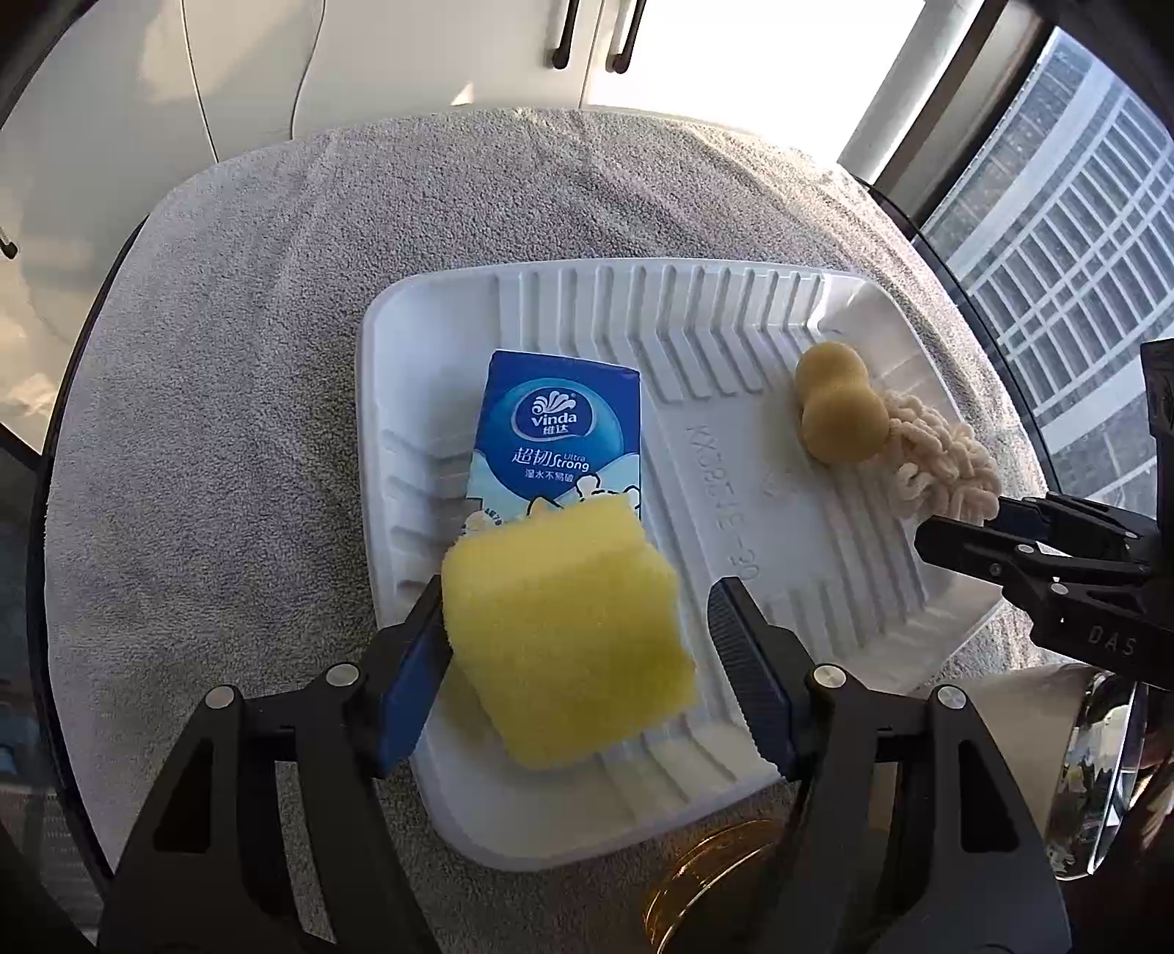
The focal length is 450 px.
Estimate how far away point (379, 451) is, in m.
0.121
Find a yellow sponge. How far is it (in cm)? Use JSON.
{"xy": [560, 607], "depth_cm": 9.6}
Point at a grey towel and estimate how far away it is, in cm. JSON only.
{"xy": [205, 531], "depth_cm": 12.6}
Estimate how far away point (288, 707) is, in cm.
6.3
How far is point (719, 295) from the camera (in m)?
0.191
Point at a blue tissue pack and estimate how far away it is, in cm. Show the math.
Position in the image: (560, 422)
Edge pixels: (474, 440), (638, 449)
Span in the image = √((638 − 474)² + (449 − 440)²) = 164 px
Actual span ≈ 5.0 cm
Distance from the camera = focal length × actual span / span in the image = 450 × 5.0 / 164 = 13.7 cm
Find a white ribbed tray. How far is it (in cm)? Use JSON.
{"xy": [715, 336], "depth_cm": 20.1}
